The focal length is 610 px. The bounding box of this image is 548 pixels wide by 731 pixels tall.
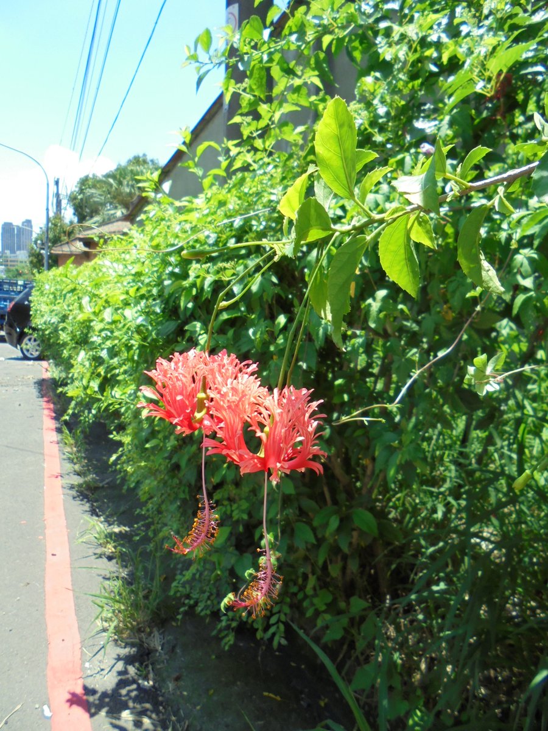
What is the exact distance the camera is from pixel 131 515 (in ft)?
16.3

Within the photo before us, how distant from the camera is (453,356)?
7.20ft

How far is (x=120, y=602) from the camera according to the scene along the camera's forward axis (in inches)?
130

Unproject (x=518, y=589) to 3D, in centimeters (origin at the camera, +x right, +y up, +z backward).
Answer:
(93, -85, -230)

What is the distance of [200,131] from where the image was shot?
13062 mm

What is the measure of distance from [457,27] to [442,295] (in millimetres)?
1001

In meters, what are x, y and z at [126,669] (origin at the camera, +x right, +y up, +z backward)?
(-0.73, -1.52, -3.04)

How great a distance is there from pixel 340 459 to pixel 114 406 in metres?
1.45

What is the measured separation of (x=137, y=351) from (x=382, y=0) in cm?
176

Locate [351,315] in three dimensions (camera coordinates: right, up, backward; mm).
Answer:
(305, 199, -2410)

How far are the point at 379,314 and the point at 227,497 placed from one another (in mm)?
1165

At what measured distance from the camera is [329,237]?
2.80 ft

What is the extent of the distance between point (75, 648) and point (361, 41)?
326 cm

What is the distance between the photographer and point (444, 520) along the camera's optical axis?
9.68 ft

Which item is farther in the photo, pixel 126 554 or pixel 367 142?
pixel 126 554

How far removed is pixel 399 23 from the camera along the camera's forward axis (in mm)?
2396

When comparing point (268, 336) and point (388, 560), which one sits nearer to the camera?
point (268, 336)

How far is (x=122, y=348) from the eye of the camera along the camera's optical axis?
118 inches

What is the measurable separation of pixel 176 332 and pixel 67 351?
3634 mm

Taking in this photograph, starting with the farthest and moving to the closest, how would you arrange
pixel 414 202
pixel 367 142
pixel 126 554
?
pixel 126 554
pixel 367 142
pixel 414 202

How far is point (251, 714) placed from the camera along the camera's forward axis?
258cm

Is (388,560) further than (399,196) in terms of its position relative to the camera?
Yes

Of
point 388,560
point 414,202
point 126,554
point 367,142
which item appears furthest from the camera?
point 126,554
